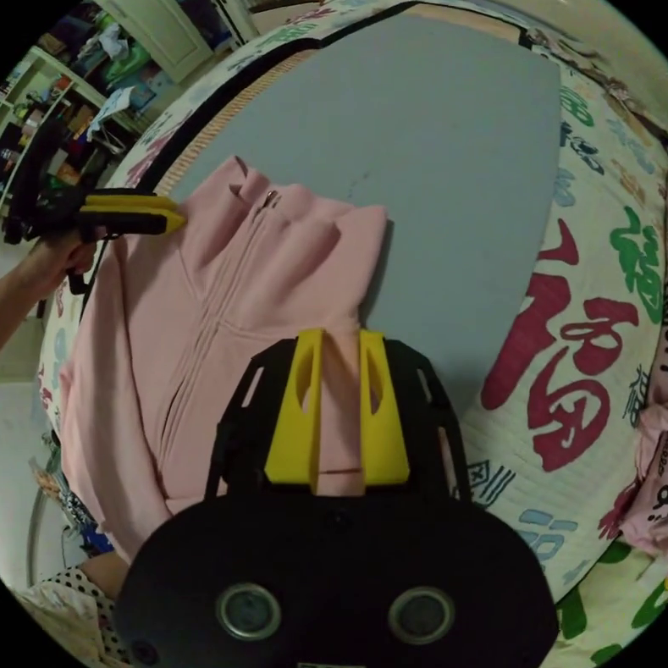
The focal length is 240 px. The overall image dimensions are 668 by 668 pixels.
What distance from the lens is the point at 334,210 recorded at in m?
0.178

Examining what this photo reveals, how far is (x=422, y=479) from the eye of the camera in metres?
0.056

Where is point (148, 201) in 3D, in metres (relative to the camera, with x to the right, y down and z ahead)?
(-0.182, -0.130, 0.171)

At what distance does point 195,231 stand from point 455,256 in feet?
0.759

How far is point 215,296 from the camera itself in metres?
0.187

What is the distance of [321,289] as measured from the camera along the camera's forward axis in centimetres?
16.9

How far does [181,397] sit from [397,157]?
0.986 ft

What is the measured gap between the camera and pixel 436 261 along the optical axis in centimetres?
16.7

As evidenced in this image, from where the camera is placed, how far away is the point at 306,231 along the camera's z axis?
165 mm

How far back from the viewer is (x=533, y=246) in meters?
0.151

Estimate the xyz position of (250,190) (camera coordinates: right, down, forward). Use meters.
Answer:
(-0.076, -0.128, 0.185)

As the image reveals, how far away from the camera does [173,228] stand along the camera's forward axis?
195 millimetres

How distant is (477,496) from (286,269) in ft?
0.773

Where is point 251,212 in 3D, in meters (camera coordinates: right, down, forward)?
(-0.072, -0.105, 0.183)

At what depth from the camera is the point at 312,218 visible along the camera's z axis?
173 millimetres

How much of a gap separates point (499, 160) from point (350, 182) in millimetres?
154

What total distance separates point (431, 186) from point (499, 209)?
6.3cm

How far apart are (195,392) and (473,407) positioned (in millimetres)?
235
